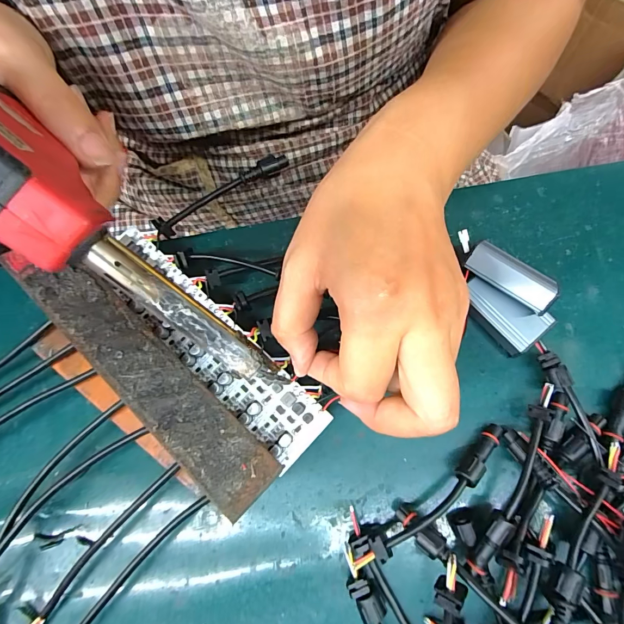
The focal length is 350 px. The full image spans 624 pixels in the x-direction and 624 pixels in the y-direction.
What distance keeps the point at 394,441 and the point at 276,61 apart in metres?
0.221

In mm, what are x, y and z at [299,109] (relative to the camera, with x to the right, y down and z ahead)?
(-6, -135, 244)

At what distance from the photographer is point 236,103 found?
23.3 cm

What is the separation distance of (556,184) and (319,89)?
0.168 meters

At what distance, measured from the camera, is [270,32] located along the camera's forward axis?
0.188 metres

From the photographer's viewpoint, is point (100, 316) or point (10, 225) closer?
point (10, 225)

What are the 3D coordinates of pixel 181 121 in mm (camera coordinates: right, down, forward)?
(-78, -117, 232)

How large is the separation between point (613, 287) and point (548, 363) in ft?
0.236

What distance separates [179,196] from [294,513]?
24.4cm

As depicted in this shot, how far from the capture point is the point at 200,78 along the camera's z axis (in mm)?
220

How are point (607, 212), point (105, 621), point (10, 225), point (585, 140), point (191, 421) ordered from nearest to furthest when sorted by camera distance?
1. point (10, 225)
2. point (191, 421)
3. point (105, 621)
4. point (607, 212)
5. point (585, 140)

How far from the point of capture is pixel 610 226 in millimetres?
217

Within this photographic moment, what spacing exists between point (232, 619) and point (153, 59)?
12.07 inches

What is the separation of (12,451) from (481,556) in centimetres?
27.4

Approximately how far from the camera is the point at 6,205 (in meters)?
0.129

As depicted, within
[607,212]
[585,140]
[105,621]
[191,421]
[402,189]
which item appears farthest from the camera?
[585,140]

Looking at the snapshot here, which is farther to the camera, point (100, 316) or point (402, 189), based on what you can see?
point (100, 316)

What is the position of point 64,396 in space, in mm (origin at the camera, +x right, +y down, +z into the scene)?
(-150, 53, 232)

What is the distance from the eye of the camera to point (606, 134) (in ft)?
1.597

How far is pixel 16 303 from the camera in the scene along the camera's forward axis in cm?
25.7

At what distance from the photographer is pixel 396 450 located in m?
0.198

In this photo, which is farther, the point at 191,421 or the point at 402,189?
the point at 191,421

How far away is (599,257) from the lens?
210 millimetres
